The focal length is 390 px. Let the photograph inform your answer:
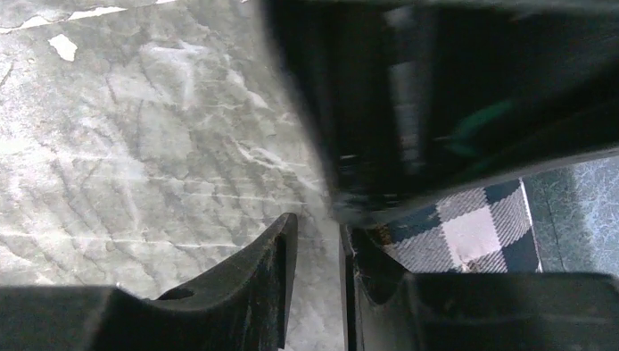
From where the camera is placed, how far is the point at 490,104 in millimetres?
66

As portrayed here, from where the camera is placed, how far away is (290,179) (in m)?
0.15

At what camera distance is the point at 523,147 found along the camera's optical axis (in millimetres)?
69

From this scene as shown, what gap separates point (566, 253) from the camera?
0.15m

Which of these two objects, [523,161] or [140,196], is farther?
[140,196]

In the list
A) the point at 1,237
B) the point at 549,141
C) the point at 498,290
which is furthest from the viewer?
the point at 1,237

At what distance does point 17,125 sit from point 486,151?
0.473 ft

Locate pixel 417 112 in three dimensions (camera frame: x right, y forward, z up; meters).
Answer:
(0.021, 0.072, 0.012)

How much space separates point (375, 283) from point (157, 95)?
0.345ft

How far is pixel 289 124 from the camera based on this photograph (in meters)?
0.15

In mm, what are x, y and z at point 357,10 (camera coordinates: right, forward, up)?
(7, 59, 25)

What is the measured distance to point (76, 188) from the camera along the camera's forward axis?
0.14 m

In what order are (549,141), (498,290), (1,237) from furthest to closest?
(1,237) → (549,141) → (498,290)

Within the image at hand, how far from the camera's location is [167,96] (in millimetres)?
142

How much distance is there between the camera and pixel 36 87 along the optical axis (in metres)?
0.13

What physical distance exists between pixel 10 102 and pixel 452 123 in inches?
5.49

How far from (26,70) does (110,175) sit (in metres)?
0.04

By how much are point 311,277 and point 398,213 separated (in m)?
0.07

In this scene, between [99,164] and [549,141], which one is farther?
[99,164]

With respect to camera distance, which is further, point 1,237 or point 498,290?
point 1,237

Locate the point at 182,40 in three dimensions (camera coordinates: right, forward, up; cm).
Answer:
(-4.5, 14.1, 4.8)

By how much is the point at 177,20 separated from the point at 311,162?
7.1cm

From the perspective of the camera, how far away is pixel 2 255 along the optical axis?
0.443ft
